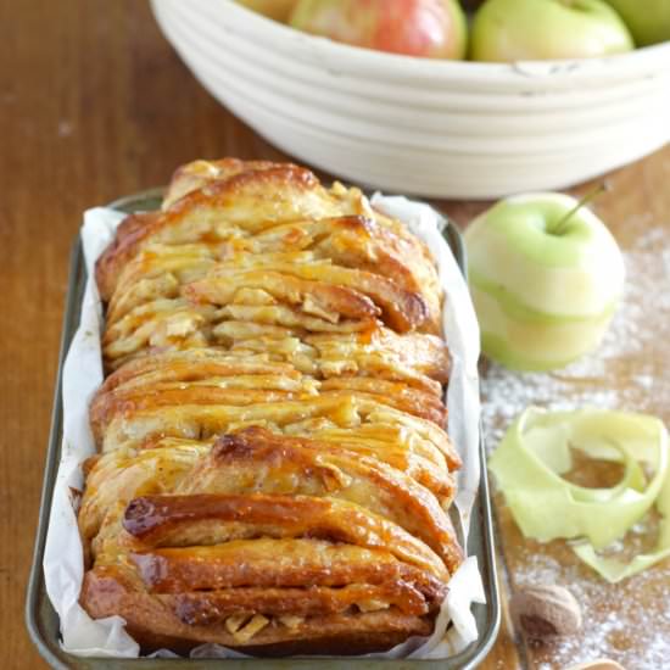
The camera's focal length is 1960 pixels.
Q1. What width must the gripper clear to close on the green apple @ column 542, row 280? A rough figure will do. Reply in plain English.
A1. Close to 7 cm.

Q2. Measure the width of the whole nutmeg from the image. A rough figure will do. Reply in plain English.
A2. Around 2 cm, I'd say.

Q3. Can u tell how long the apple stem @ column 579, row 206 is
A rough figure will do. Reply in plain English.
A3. I'd put the apple stem @ column 579, row 206 at 3 cm.

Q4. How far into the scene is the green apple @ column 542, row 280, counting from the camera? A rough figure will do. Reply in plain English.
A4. About 77 cm from the camera.

